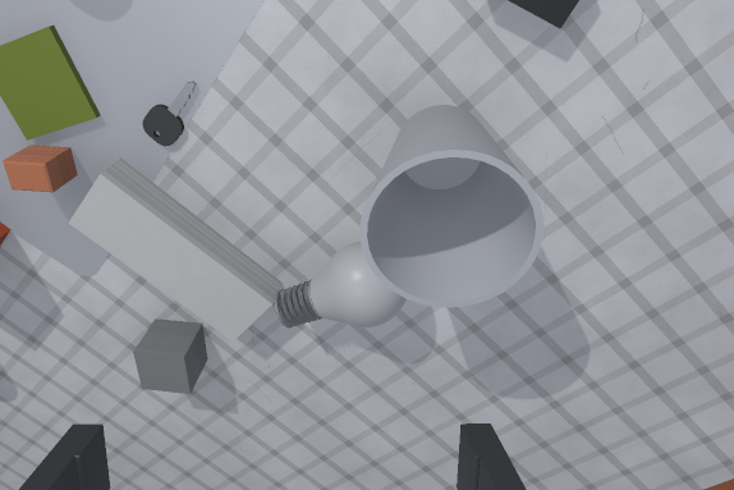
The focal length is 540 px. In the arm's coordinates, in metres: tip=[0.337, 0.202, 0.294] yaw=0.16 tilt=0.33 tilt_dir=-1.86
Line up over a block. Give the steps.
Block: pixel (174, 250)
Where the gripper would land: (355, 175)
Gap right in the picture ≈ -0.109 m
Gap up in the picture ≈ -0.044 m
Picture right, in the arm's axes = (cos(yaw), sin(yaw)) = (cos(0.16), sin(0.16)) = (0.987, 0.159)
Picture up, in the arm's axes = (-sin(yaw), cos(yaw)) = (-0.159, 0.987)
Move = gap right × picture right + gap up × picture up = -0.109 × (0.987, 0.159) + (-0.044) × (-0.159, 0.987) = (-0.101, -0.061) m
New position = tip + move = (0.337, 0.202) + (-0.101, -0.061) = (0.236, 0.141) m
Distance to move = √((-0.101)² + (-0.061)²) = 0.118 m
Lined up before moving (within 0.02 m)? 0.118 ≥ 0.02, so no
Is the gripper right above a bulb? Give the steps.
Bulb: pixel (340, 294)
Where the gripper would land: (355, 175)
Gap right in the picture ≈ -0.003 m
Gap up in the picture ≈ -0.053 m
Picture right, in the arm's axes = (cos(yaw), sin(yaw)) = (cos(0.16), sin(0.16)) = (0.987, 0.159)
Picture up, in the arm's axes = (-sin(yaw), cos(yaw)) = (-0.159, 0.987)
Move = gap right × picture right + gap up × picture up = -0.003 × (0.987, 0.159) + (-0.053) × (-0.159, 0.987) = (0.005, -0.053) m
New position = tip + move = (0.337, 0.202) + (0.005, -0.053) = (0.342, 0.149) m
Distance to move = √(0.005² + (-0.053)²) = 0.053 m
Lined up (within 0.02 m)? 0.053 ≥ 0.02, so no
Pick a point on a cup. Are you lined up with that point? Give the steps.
Cup: pixel (450, 214)
Where the gripper would land: (355, 175)
Gap right in the picture ≈ 0.055 m
Gap up in the picture ≈ -0.007 m
Picture right, in the arm's axes = (cos(yaw), sin(yaw)) = (cos(0.16), sin(0.16)) = (0.987, 0.159)
Picture up, in the arm's axes = (-sin(yaw), cos(yaw)) = (-0.159, 0.987)
Move = gap right × picture right + gap up × picture up = 0.055 × (0.987, 0.159) + (-0.007) × (-0.159, 0.987) = (0.055, 0.002) m
New position = tip + move = (0.337, 0.202) + (0.055, 0.002) = (0.392, 0.204) m
Distance to move = √(0.055² + 0.002²) = 0.055 m
Lined up (within 0.02 m)? 0.055 ≥ 0.02, so no
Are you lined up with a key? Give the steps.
Key: pixel (168, 118)
Where the gripper would land: (355, 175)
Gap right in the picture ≈ -0.109 m
Gap up in the picture ≈ 0.032 m
Picture right, in the arm's axes = (cos(yaw), sin(yaw)) = (cos(0.16), sin(0.16)) = (0.987, 0.159)
Picture up, in the arm's axes = (-sin(yaw), cos(yaw)) = (-0.159, 0.987)
Move = gap right × picture right + gap up × picture up = -0.109 × (0.987, 0.159) + 0.032 × (-0.159, 0.987) = (-0.113, 0.014) m
New position = tip + move = (0.337, 0.202) + (-0.113, 0.014) = (0.224, 0.216) m
Distance to move = √((-0.113)² + 0.014²) = 0.114 m
Lined up (within 0.02 m)? 0.114 ≥ 0.02, so no
